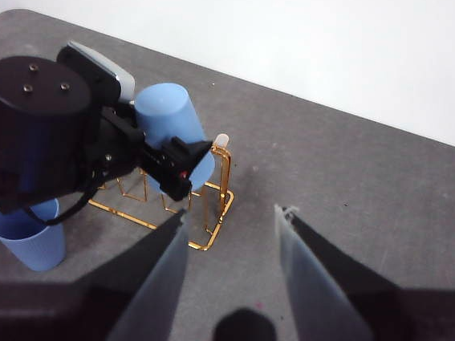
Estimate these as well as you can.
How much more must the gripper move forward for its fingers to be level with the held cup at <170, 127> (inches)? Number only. 7.7
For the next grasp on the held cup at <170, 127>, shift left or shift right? left
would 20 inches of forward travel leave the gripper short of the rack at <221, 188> no
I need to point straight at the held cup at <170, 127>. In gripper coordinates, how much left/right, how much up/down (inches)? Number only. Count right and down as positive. -2.5, 1.2
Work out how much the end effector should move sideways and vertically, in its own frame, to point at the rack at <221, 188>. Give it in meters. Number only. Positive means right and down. -0.026, 0.185
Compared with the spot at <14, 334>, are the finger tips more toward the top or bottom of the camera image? top
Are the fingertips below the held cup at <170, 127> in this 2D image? yes
